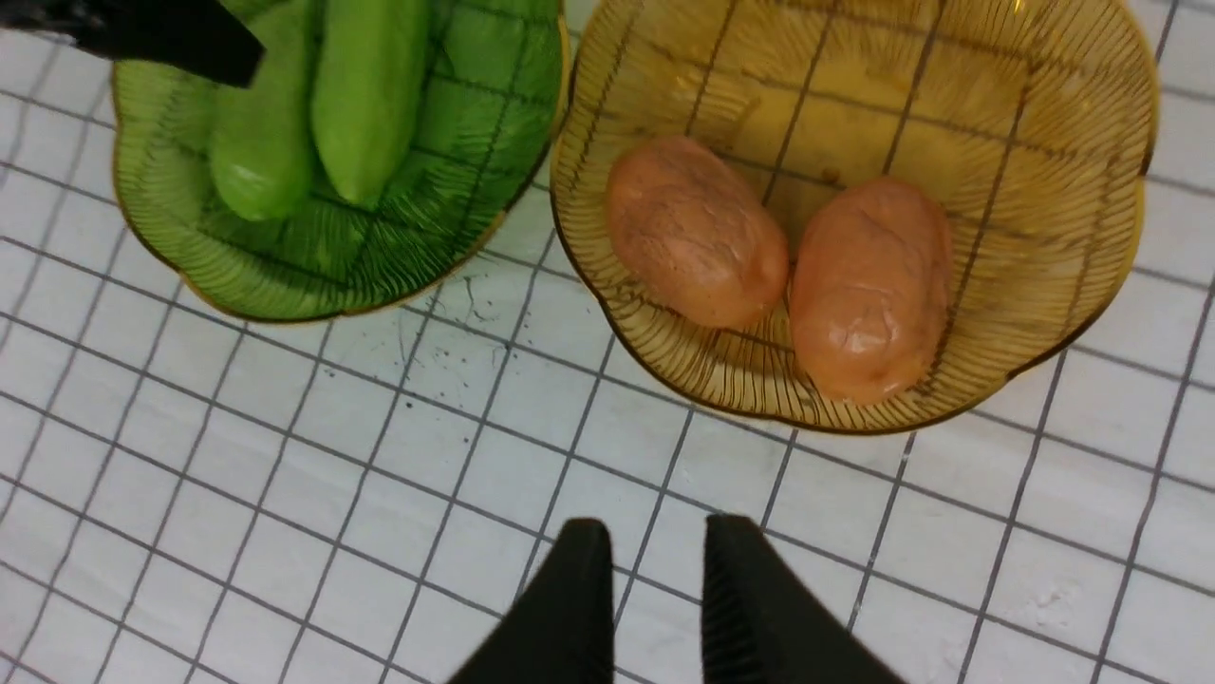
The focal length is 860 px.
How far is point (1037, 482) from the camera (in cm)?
37.1
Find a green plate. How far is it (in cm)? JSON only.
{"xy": [344, 259], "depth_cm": 45.5}
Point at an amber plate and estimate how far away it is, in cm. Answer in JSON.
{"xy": [984, 98], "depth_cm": 39.9}
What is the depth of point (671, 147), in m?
0.371
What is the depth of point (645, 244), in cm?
36.1
